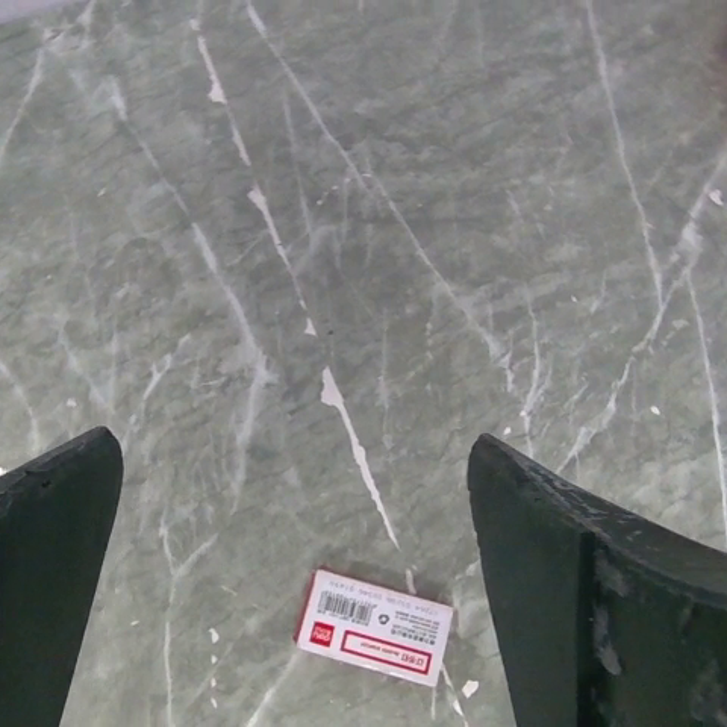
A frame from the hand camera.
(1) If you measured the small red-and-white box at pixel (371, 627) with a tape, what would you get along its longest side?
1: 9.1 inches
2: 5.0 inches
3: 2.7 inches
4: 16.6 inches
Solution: 3
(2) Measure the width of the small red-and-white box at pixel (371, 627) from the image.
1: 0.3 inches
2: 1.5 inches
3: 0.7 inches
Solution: 2
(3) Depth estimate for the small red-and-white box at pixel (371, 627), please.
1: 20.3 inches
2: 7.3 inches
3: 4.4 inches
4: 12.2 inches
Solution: 4
